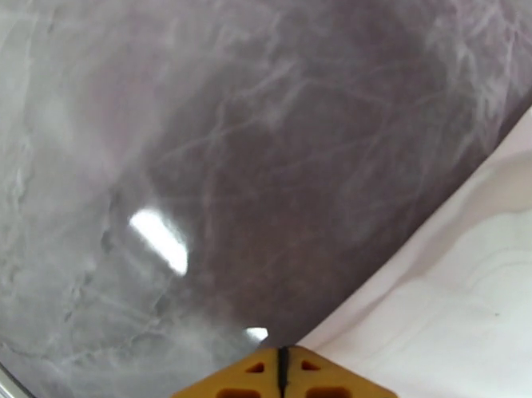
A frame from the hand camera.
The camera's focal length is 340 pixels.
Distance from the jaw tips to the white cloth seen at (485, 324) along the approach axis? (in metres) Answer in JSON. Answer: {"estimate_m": 0.01}
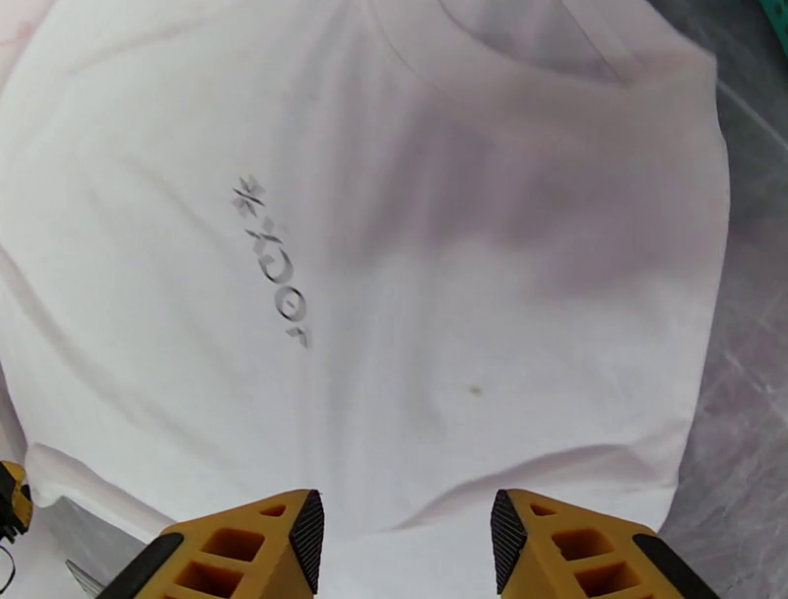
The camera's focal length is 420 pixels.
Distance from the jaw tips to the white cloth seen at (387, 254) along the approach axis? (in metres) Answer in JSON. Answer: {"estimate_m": 0.09}
